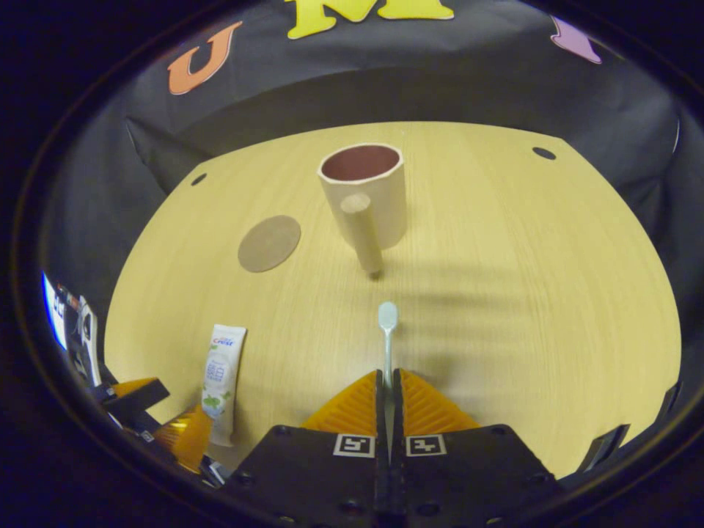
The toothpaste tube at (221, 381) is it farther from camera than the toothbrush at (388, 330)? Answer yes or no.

Yes.

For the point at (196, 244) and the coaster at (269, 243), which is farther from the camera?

The point at (196, 244).

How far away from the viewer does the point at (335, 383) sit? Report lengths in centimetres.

Approx. 17.9 cm.

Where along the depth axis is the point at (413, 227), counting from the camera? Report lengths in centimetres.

Approx. 25.9 cm.

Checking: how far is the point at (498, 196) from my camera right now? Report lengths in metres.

Approx. 0.263 m.

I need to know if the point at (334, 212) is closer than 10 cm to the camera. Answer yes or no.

No.

